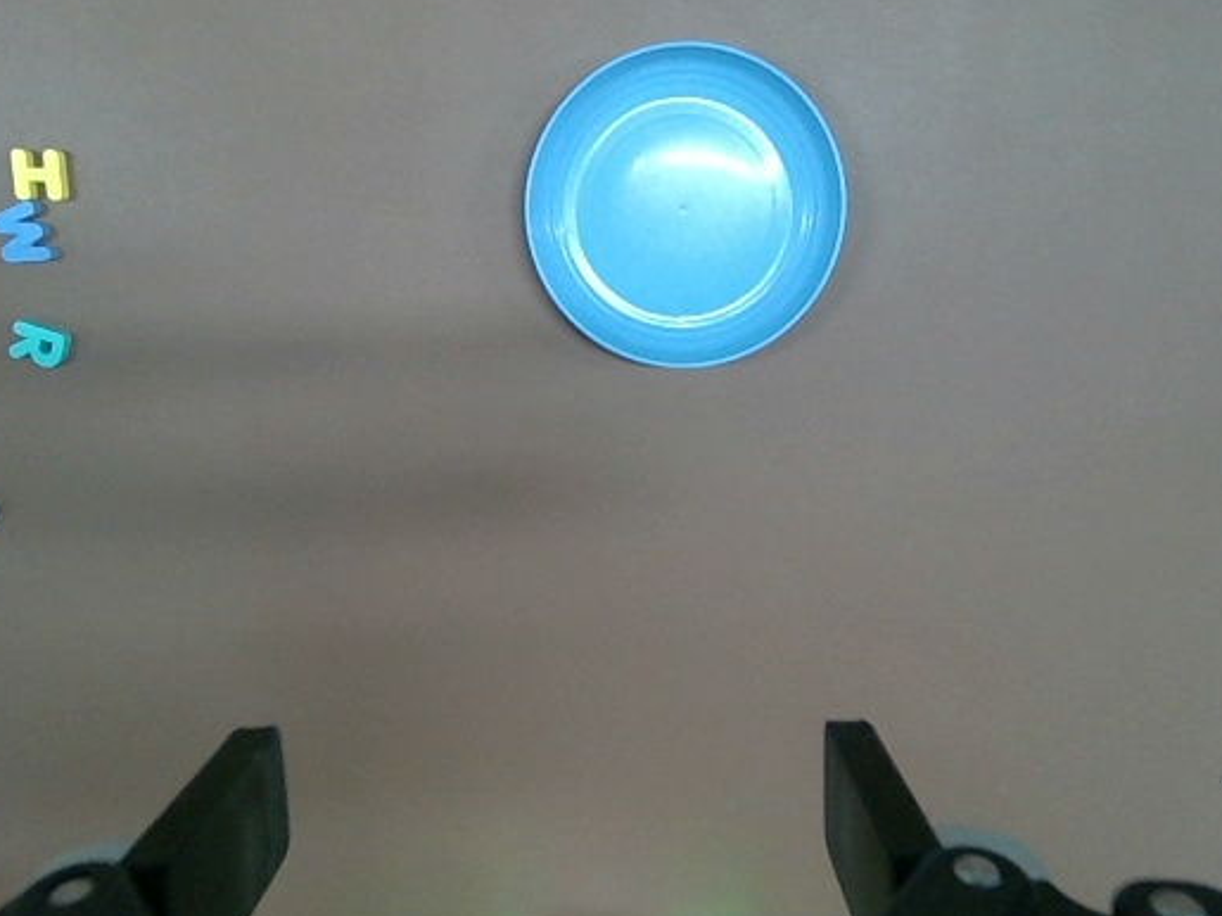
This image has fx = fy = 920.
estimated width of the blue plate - 20 cm.
